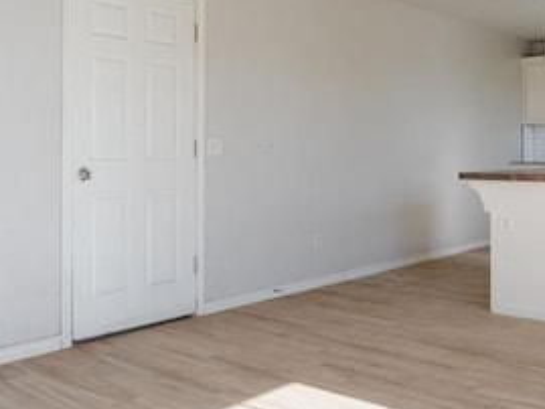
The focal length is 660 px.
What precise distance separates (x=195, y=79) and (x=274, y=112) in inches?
29.5

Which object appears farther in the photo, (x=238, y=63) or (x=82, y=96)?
(x=238, y=63)

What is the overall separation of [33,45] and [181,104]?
99 centimetres

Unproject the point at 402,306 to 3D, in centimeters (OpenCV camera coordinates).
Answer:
(93, 72, 466)

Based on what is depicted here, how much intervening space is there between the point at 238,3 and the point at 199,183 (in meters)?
1.30

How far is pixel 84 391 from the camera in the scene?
10.5 feet

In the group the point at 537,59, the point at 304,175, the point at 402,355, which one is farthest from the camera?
the point at 537,59

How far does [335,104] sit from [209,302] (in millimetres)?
1936

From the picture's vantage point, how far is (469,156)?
277 inches

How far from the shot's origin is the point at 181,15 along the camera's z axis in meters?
4.29

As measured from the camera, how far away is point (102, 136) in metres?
3.98

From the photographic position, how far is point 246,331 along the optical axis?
163 inches

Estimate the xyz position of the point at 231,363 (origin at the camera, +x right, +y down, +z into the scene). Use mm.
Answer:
(-191, 809, 3535)

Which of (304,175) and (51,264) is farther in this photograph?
(304,175)

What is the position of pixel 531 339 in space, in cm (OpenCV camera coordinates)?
(151, 78, 374)

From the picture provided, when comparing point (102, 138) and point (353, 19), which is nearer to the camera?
point (102, 138)

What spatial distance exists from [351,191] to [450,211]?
172 cm

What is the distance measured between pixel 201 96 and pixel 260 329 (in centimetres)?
156

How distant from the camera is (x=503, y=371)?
10.6 ft

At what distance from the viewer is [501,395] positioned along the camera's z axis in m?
2.91

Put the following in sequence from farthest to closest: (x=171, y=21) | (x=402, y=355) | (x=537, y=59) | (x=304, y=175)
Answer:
(x=537, y=59) > (x=304, y=175) > (x=171, y=21) > (x=402, y=355)

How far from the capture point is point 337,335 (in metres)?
3.99

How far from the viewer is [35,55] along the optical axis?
12.1 feet
